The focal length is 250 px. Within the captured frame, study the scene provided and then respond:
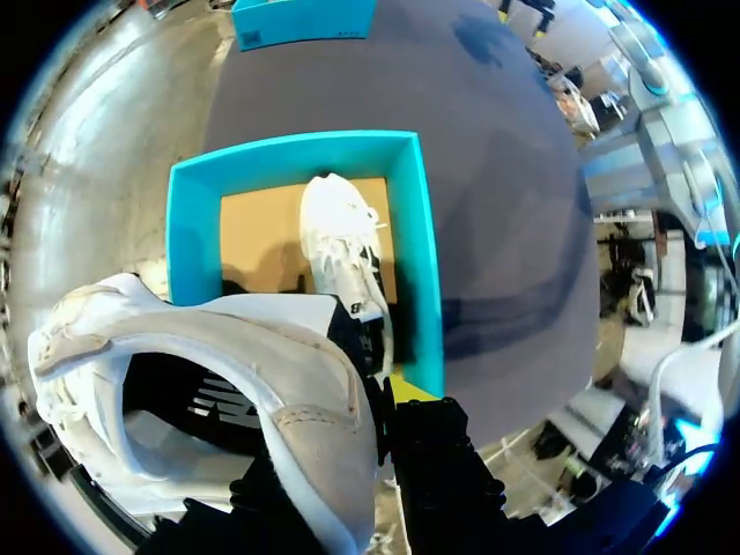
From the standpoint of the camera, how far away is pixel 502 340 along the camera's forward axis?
16.94 inches

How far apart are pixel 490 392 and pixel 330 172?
1.686 feet

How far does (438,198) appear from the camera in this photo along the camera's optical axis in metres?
0.398

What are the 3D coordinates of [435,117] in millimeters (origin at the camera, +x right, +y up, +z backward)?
(133, 330, -392)

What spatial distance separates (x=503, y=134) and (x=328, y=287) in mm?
512

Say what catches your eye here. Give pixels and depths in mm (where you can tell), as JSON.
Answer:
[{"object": "white shoe", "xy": [209, 359]}, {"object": "open teal shoebox", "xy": [415, 231], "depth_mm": 282}]

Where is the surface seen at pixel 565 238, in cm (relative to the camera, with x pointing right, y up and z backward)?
(49.1, 11.1, -45.4)

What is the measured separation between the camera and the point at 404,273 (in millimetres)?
343

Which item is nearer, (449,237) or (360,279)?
(360,279)

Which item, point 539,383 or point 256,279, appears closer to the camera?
point 256,279

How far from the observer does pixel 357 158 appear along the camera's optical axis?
0.294 m

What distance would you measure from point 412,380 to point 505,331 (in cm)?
23.3

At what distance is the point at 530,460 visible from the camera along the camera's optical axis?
1.480 m

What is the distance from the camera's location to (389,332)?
0.296 metres

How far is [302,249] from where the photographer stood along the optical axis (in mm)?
361

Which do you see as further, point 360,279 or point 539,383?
point 539,383

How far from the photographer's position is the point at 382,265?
379 mm

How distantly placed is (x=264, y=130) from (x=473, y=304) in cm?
49.4
